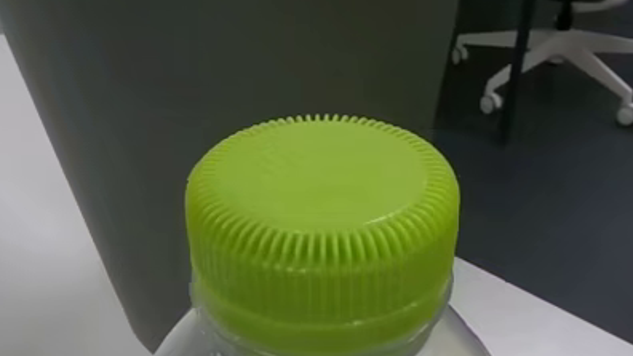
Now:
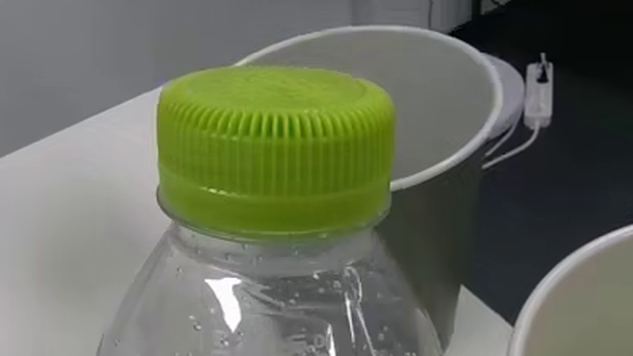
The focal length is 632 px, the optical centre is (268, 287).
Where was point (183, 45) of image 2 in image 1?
out of view
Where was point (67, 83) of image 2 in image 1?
out of view
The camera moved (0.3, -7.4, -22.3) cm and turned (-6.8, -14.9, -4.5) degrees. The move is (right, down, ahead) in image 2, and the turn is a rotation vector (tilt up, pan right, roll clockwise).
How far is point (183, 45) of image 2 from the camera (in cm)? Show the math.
Same point in image 1: out of view, so can't triangulate
Depth by eye: about 184.0 cm
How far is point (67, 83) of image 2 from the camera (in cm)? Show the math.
Same point in image 1: out of view, so can't triangulate
Depth by eye: about 172.5 cm
